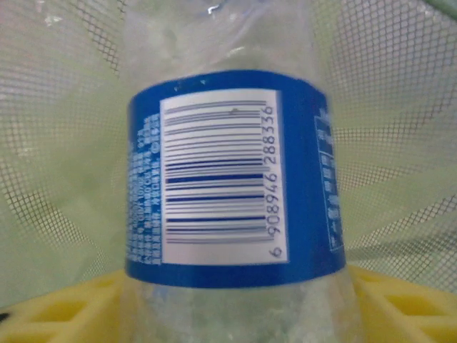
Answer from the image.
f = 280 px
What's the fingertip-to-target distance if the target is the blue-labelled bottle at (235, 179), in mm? Approx. 45 millimeters.
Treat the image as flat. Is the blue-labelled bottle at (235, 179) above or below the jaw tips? Above.
